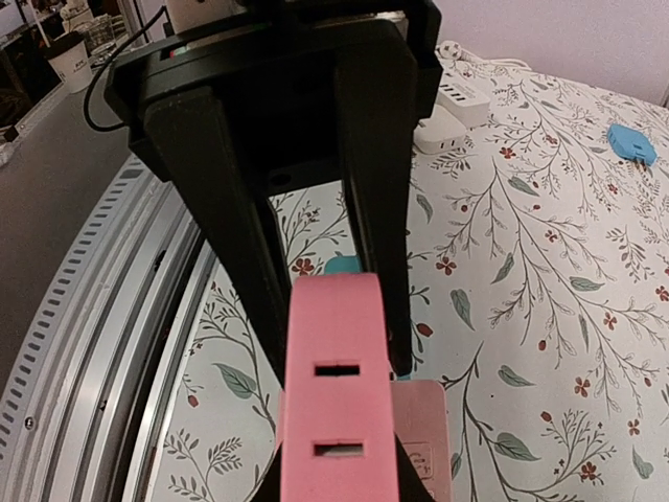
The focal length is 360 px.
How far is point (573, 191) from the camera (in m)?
0.293
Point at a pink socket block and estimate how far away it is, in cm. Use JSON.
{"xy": [340, 457], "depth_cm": 4.4}
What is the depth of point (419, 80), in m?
0.099
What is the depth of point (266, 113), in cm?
9.3
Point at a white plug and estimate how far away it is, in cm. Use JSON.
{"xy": [440, 133], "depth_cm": 32.5}
